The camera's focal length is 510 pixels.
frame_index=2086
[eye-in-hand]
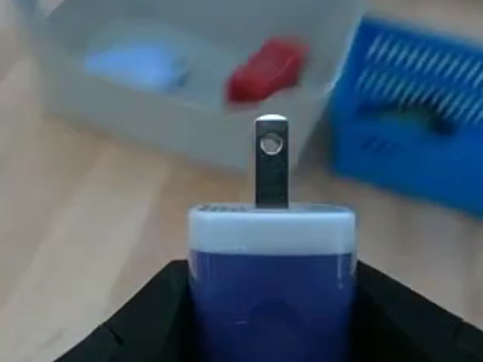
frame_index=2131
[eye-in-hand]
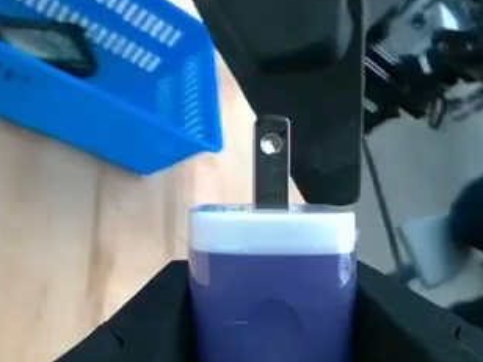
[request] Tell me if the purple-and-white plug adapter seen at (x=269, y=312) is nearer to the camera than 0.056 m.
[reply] Nope.
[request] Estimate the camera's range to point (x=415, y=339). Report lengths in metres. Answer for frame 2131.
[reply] Approximately 0.071 m.
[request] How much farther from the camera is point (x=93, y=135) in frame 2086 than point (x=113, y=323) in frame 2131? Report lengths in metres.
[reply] 0.254 m.
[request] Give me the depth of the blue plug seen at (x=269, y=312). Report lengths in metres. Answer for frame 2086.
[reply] Approximately 0.082 m.
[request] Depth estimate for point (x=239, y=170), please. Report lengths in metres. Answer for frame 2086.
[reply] Approximately 0.314 m.
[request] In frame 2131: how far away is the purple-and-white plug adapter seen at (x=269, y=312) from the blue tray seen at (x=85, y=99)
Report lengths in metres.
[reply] Approximately 0.193 m.
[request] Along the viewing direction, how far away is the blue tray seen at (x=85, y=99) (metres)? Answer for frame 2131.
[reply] Approximately 0.246 m.
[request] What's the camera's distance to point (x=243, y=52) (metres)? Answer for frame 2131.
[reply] Approximately 0.063 m.
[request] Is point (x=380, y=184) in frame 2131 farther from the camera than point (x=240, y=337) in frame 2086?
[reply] Yep.
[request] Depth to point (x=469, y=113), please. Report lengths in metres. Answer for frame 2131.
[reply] Approximately 4.312 m.
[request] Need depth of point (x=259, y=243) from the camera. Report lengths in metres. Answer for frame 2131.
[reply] Approximately 0.082 m.
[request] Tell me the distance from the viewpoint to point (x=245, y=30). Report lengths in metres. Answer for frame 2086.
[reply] Approximately 0.391 m.
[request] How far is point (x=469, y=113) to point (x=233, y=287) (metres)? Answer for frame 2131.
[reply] Approximately 4.668 m.
